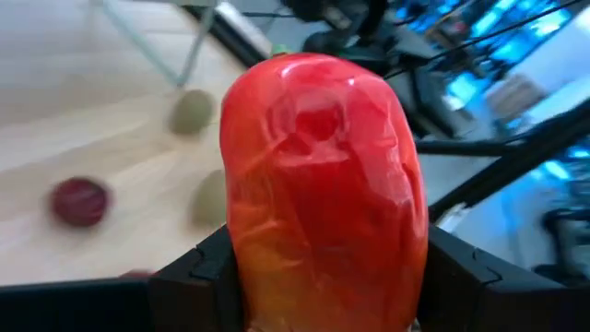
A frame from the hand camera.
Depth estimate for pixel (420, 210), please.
around 72 millimeters
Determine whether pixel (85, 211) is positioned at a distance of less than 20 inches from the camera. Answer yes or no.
yes
